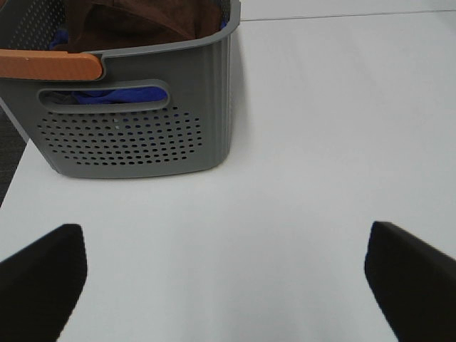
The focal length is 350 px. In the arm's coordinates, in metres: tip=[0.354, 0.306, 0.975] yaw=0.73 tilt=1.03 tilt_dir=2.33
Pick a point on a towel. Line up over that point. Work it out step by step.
Towel: pixel (136, 17)
Where the gripper would land: below the image
Offset right in the image ~ -0.118 m
Offset up in the image ~ 0.370 m
Image right, in the arm's axes = (cos(yaw), sin(yaw)) = (cos(0.73), sin(0.73)) = (0.745, 0.667)
Image up, in the arm's axes = (-sin(yaw), cos(yaw)) = (-0.667, 0.745)
Move = offset right * image right + offset up * image up = -0.118 * (0.745, 0.667) + 0.370 * (-0.667, 0.745) = (-0.335, 0.197) m
Target = tip + move = (0.354, 0.306) + (-0.335, 0.197) = (0.019, 0.503) m
Length of the move = sqrt((-0.335)**2 + 0.197**2) = 0.389 m
Lined up before the move (within 0.02 m)? 0.389 >= 0.02, so no
